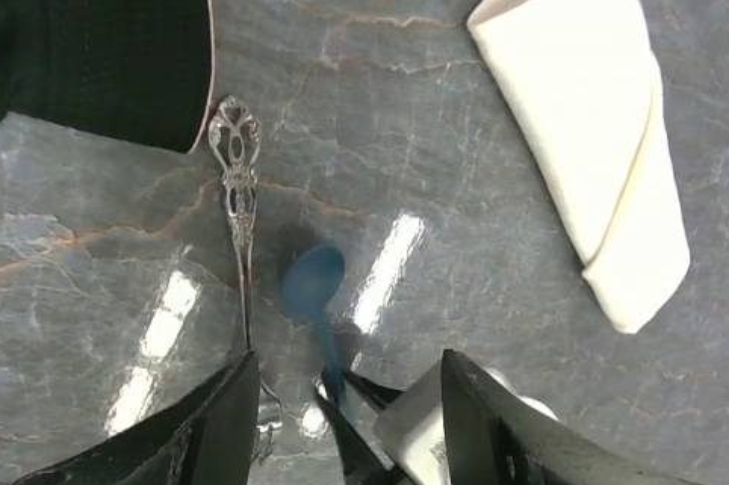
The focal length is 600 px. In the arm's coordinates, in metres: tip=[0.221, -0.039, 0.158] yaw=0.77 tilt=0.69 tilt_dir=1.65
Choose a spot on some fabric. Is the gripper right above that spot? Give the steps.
Fabric: pixel (76, 26)
Spot straight below the gripper: (199, 226)
Error right in the image: about -0.042 m
Error up in the image: about 0.084 m
Image right, in the arm's axes = (cos(yaw), sin(yaw)) = (cos(0.77), sin(0.77)) = (0.718, 0.696)
Image up, in the arm's axes = (-sin(yaw), cos(yaw)) = (-0.696, 0.718)
Move = error right * image right + error up * image up = -0.042 * (0.718, 0.696) + 0.084 * (-0.696, 0.718) = (-0.089, 0.031) m
Target = tip + move = (0.221, -0.039) + (-0.089, 0.031) = (0.132, -0.008) m
Distance to move = sqrt((-0.089)^2 + 0.031^2) = 0.094 m
Lined up (within 0.02 m)? 0.094 >= 0.02, so no
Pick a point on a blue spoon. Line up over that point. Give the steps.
Blue spoon: pixel (313, 275)
Spot straight below the gripper: (199, 226)
Error right in the image: about 0.054 m
Error up in the image: about -0.031 m
Image right, in the arm's axes = (cos(yaw), sin(yaw)) = (cos(0.77), sin(0.77)) = (0.718, 0.696)
Image up, in the arm's axes = (-sin(yaw), cos(yaw)) = (-0.696, 0.718)
Move = error right * image right + error up * image up = 0.054 * (0.718, 0.696) + (-0.031) * (-0.696, 0.718) = (0.060, 0.015) m
Target = tip + move = (0.221, -0.039) + (0.060, 0.015) = (0.281, -0.024) m
Distance to move = sqrt(0.060^2 + 0.015^2) = 0.062 m
Already lined up (within 0.02 m)? 0.062 >= 0.02, so no
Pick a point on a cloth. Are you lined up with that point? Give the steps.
Cloth: pixel (560, 33)
Spot straight below the gripper: (199, 226)
Error right in the image: about 0.178 m
Error up in the image: about 0.085 m
Image right, in the arm's axes = (cos(yaw), sin(yaw)) = (cos(0.77), sin(0.77)) = (0.718, 0.696)
Image up, in the arm's axes = (-sin(yaw), cos(yaw)) = (-0.696, 0.718)
Move = error right * image right + error up * image up = 0.178 * (0.718, 0.696) + 0.085 * (-0.696, 0.718) = (0.069, 0.185) m
Target = tip + move = (0.221, -0.039) + (0.069, 0.185) = (0.290, 0.146) m
Distance to move = sqrt(0.069^2 + 0.185^2) = 0.197 m
Lined up (within 0.02 m)? 0.197 >= 0.02, so no
